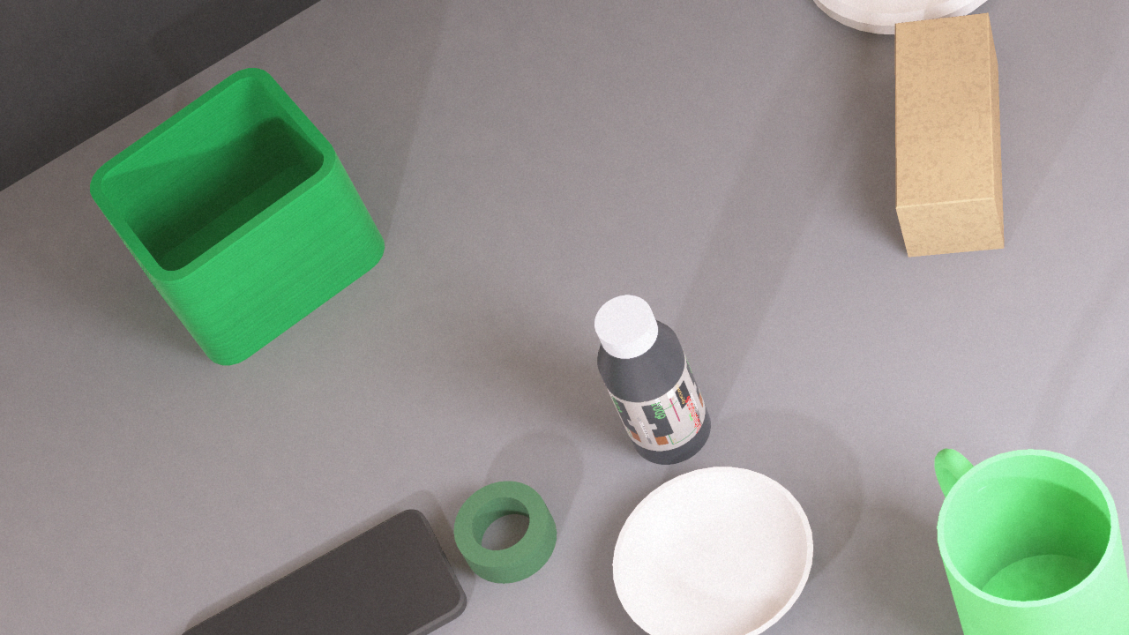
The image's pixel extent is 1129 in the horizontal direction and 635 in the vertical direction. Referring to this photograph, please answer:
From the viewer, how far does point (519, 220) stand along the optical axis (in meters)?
1.463

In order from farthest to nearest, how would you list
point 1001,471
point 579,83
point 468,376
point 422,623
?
point 579,83 → point 468,376 → point 422,623 → point 1001,471

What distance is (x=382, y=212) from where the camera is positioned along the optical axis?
1.493 m

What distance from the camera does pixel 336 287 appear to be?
1464 mm

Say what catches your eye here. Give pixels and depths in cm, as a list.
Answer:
- box (948,136): 135.7 cm
- bottle (650,382): 128.2 cm

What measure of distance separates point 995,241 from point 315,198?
1.235 ft

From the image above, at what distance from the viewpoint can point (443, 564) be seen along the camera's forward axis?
133.8 centimetres

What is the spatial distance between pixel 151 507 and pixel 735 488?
0.340m

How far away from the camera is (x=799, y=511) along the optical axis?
128.5cm

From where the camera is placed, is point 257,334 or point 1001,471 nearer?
point 1001,471

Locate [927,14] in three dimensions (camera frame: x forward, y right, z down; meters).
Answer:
(1.449, 0.209, -0.175)

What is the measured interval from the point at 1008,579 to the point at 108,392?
54.2cm

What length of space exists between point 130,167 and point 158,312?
0.094 metres

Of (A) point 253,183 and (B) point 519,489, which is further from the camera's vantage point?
(A) point 253,183

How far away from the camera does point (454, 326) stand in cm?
143.3

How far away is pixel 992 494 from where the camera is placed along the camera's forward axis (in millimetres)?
1199

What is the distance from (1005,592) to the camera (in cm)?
124.9

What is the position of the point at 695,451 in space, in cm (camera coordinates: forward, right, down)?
(134.3, 7.0, 7.1)
